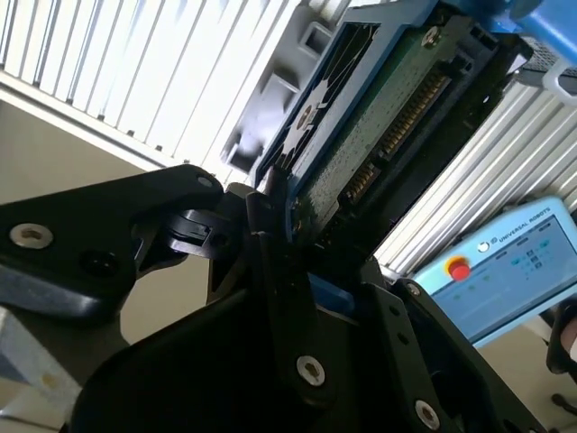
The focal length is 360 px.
| the spot at 327,363 camera range (millimetres) | 71 |
| the spot at 233,189 or the spot at 531,380 in front | spot at 233,189 |
| true distance the spot at 572,304 to the spot at 233,189 (millimetres) | 883 |
